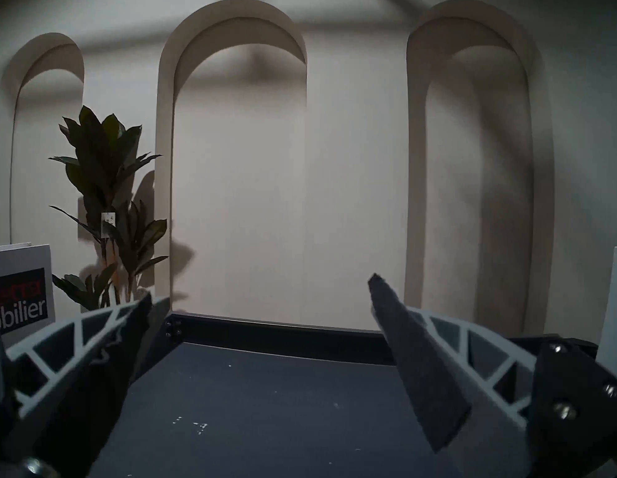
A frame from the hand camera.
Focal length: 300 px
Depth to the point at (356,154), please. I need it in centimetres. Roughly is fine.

It's roughly 146 centimetres from the lens.

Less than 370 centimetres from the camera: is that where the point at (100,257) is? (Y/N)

Y

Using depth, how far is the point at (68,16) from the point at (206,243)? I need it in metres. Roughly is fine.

About 1.70 metres, straight-line.

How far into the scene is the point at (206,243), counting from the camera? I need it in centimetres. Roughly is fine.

Roughly 171 centimetres.

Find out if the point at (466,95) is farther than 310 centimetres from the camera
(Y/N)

N

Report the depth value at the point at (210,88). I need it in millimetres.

The depth is 1620 millimetres.

